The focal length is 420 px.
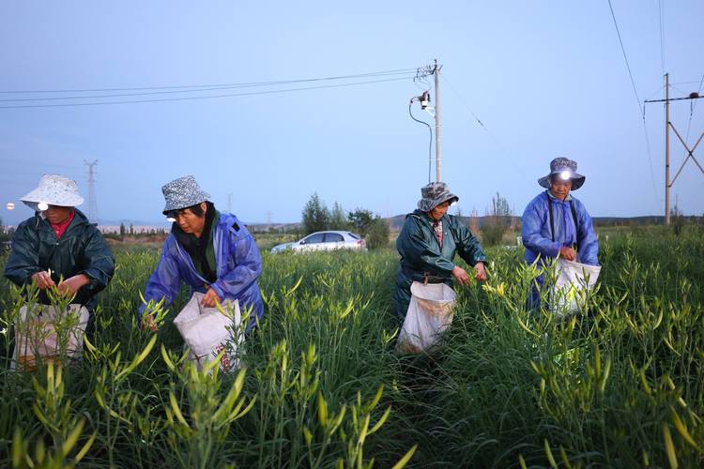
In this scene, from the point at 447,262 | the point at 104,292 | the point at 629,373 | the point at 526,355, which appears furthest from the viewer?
the point at 104,292

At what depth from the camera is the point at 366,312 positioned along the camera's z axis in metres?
3.63

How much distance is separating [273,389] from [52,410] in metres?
0.58

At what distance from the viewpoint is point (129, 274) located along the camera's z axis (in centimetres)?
532

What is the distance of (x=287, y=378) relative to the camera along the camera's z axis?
1.32 meters

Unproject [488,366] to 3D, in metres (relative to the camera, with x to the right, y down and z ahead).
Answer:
(0.79, 0.77, 2.45)

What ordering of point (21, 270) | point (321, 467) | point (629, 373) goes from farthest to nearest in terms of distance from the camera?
point (21, 270)
point (629, 373)
point (321, 467)

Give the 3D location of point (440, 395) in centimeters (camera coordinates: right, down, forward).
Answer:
(52, 94, 247)

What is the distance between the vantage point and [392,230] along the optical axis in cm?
1898

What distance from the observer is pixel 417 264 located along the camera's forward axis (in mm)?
3504

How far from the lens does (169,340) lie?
3.27 meters

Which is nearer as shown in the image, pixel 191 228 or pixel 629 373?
pixel 629 373

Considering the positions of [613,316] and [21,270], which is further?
[21,270]

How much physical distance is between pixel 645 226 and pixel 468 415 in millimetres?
19472

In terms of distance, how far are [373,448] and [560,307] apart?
119 centimetres

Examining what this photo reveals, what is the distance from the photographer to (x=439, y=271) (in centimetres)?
337

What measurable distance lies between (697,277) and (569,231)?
82.6 inches

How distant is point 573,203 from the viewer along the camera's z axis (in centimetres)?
376

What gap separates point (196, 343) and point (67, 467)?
5.66 ft

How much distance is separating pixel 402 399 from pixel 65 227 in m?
2.52

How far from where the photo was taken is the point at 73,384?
6.89ft

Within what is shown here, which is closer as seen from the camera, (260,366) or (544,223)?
(260,366)

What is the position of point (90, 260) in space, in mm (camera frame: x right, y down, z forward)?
(-1786, 176, 2877)
